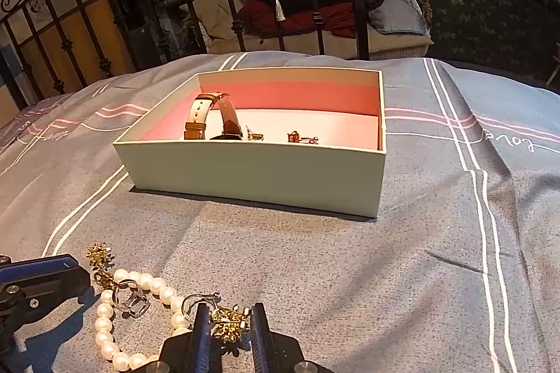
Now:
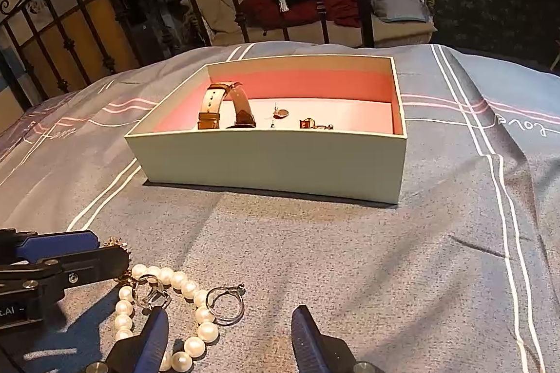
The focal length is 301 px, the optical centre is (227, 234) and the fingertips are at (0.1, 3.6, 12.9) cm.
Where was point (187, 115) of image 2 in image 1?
[175, 124]
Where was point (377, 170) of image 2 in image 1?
[356, 184]
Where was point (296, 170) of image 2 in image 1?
[277, 182]
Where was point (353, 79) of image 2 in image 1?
[341, 92]
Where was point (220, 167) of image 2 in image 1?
[205, 177]
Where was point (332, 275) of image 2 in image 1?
[305, 287]
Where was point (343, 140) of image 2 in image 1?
[324, 155]
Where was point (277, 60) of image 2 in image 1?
[267, 71]
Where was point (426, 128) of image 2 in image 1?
[411, 143]
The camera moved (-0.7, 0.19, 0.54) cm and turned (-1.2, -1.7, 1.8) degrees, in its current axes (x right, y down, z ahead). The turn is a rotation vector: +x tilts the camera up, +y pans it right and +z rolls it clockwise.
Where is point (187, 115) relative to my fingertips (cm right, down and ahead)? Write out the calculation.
Same point in image 1: (175, 124)
Lens distortion: small
Without the rotation = (175, 124) rotated by (1.2, 1.7, -1.8) degrees = (180, 119)
Shift in x = 180 - 187 = -7 px, too small to triangulate
Depth ≈ 28.3 cm
Right of the camera ≈ -4.0 cm
Down from the camera ≈ -11.9 cm
From the fingertips = (right, down, depth) - fingertips = (-4.0, -11.9, 28.3) - (0.1, 3.6, 12.9) = (-4.1, -15.5, 15.4) cm
Between the fingers? no
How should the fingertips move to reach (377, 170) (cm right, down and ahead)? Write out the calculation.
Same point in image 1: (356, 184)
Lens distortion: too large to triangulate
Depth ≈ 15.3 cm
Right of the camera ≈ 8.5 cm
Down from the camera ≈ -3.6 cm
From the fingertips = (right, down, depth) - fingertips = (8.5, -3.6, 15.3) - (0.1, 3.6, 12.9) = (8.4, -7.2, 2.4) cm
Between the fingers? no
